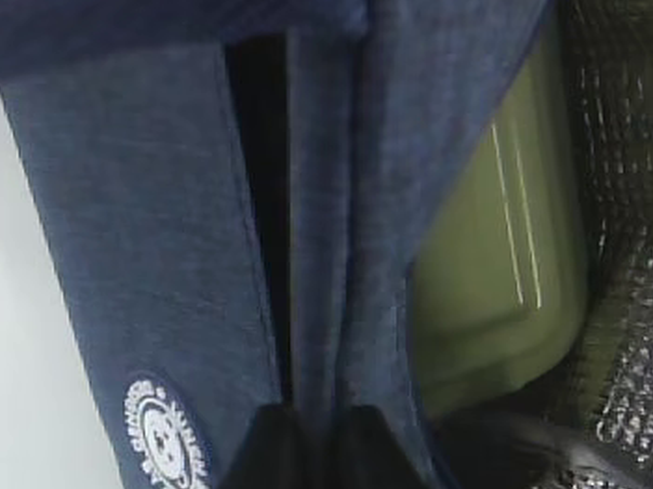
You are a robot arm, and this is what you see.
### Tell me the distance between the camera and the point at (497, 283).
about 10.1 in

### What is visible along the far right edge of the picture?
Dark mesh material.

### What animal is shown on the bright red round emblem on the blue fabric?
The round emblem is white and navy rather than red, and the animal's face on it resembles a bear.

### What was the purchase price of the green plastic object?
The photo cannot show its price.

